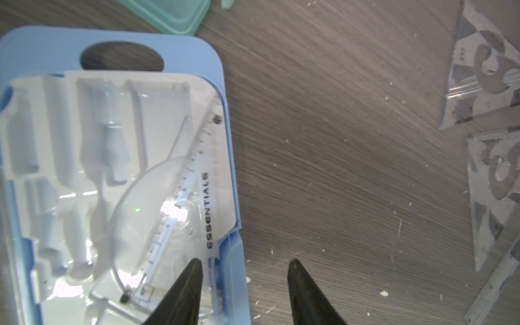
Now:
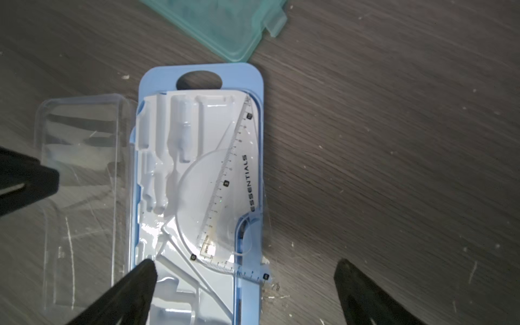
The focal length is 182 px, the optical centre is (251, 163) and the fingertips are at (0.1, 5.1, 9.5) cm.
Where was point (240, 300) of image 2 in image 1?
out of view
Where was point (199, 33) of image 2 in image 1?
out of view
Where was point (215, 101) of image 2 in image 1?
[159, 90]
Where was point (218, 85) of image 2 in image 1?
[156, 67]
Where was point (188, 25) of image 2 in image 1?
out of view
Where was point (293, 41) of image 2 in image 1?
[247, 18]
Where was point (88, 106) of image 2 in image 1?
out of view
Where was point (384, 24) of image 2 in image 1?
[329, 14]
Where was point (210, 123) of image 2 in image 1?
[154, 122]
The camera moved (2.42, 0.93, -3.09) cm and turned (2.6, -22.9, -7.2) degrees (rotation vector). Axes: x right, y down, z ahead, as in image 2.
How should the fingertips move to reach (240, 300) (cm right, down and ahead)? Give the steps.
Same point in image 1: out of view, so can't triangulate
Depth ≈ 13.7 cm
Right of the camera ≈ -0.8 cm
Down from the camera ≈ 9.6 cm
From the fingertips = (right, down, depth) - fingertips = (-0.8, 9.6, 13.7) - (0.1, 5.1, 9.5) = (-0.9, 4.5, 4.2) cm
Between the fingers? no
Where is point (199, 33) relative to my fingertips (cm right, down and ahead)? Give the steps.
Same point in image 1: out of view, so can't triangulate
Depth ≈ 15.5 cm
Right of the camera ≈ -4.4 cm
Down from the camera ≈ -10.4 cm
From the fingertips = (right, down, depth) - fingertips = (-4.4, -10.4, 15.5) - (0.1, 5.1, 9.5) = (-4.5, -15.5, 6.0) cm
Between the fingers? no
